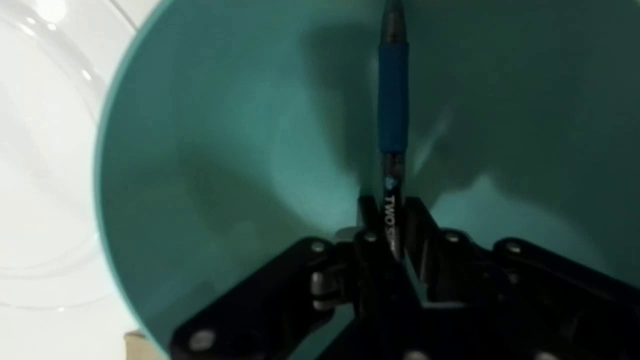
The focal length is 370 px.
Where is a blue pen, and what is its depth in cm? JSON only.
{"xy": [394, 45], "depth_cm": 12.8}
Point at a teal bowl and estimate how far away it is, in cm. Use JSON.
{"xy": [236, 156], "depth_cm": 15.0}
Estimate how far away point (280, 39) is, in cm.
12.7
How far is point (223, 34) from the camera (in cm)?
10.8
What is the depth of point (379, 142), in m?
0.140
